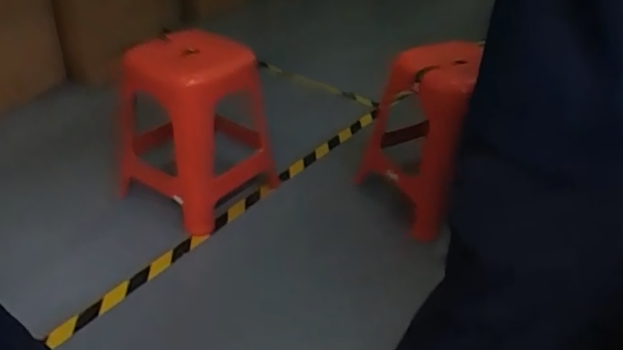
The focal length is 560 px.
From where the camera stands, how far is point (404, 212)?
62.36 inches

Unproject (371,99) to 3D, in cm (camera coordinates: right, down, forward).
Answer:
(22.3, -28.2, 209.4)

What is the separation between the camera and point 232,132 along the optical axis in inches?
65.85

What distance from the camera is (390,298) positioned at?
1404 millimetres

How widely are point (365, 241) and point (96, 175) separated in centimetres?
80.8

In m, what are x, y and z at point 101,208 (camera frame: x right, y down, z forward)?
(-0.606, 0.097, 1.620)

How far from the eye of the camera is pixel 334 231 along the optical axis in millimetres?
1541

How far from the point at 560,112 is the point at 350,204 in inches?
45.56

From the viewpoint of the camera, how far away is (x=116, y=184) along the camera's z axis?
64.31 inches

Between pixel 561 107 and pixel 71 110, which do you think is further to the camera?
pixel 71 110

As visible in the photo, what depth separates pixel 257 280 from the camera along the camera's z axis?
1481 mm

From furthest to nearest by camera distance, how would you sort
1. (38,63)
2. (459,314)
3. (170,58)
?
(38,63) → (170,58) → (459,314)

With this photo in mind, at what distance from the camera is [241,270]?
1.49 metres

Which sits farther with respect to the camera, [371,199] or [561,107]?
[371,199]

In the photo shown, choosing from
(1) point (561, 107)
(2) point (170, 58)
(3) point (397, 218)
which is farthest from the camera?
(3) point (397, 218)

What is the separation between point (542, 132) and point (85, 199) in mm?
1409

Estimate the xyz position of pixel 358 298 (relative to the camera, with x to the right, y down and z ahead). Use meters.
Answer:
(0.121, 0.317, 1.438)

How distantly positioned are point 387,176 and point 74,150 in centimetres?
93.4

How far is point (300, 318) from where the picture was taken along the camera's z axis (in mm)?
1439

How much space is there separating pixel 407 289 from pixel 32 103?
126.1cm

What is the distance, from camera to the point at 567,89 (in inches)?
19.35

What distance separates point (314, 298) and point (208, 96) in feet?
1.90
